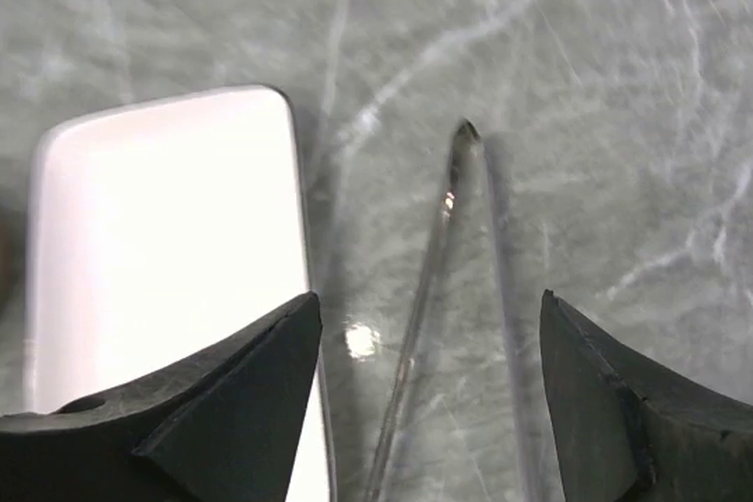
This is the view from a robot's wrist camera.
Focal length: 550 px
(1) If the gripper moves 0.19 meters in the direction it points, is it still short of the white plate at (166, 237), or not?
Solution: nope
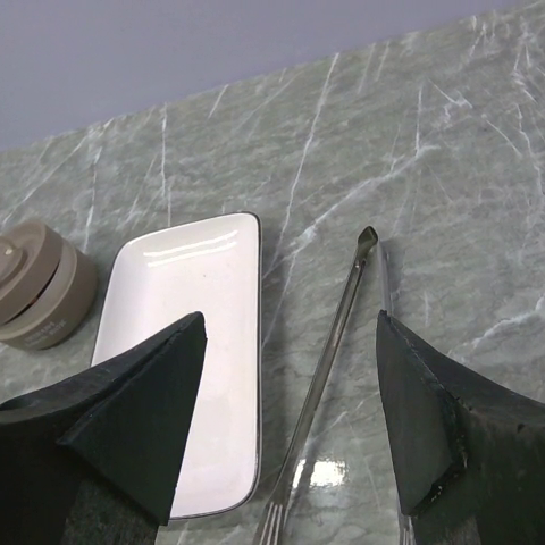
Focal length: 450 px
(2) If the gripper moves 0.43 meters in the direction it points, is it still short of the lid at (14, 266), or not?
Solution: nope
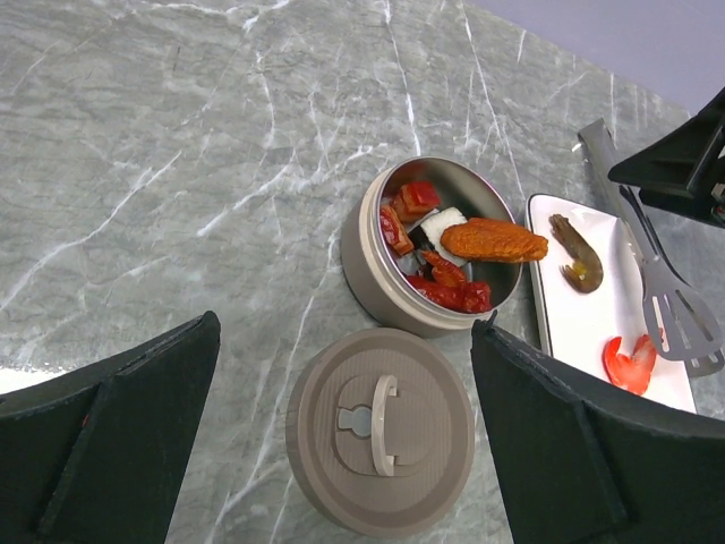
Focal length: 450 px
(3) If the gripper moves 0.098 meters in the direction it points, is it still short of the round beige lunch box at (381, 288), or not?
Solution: nope
